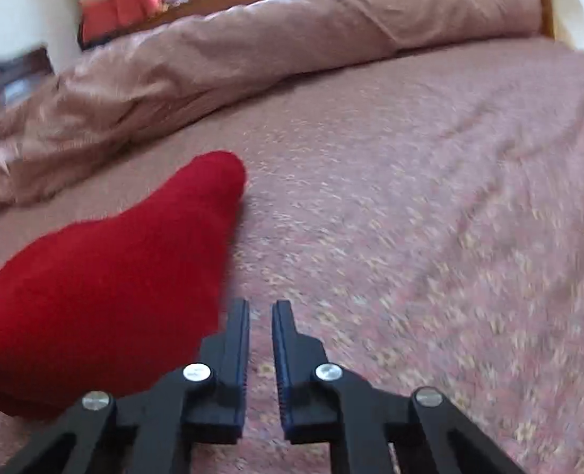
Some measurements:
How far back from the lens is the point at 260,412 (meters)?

0.165m

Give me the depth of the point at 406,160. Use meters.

0.302m

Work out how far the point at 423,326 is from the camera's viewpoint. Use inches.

7.0in

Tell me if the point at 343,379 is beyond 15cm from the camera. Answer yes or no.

No

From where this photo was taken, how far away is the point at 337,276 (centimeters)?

22.3cm

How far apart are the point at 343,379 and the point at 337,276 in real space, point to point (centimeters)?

14.8cm

